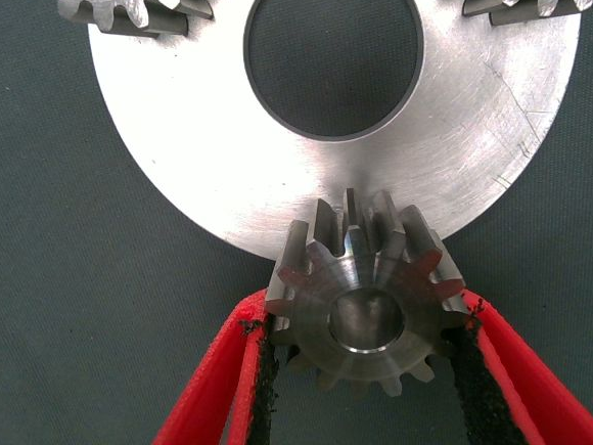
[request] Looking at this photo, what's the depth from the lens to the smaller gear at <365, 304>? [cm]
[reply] 8.1 cm
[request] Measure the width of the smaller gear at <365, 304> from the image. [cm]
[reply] 3.6 cm
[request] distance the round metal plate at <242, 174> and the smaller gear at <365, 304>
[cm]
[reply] 6.0 cm
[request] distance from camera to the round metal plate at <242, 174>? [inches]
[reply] 4.8 in
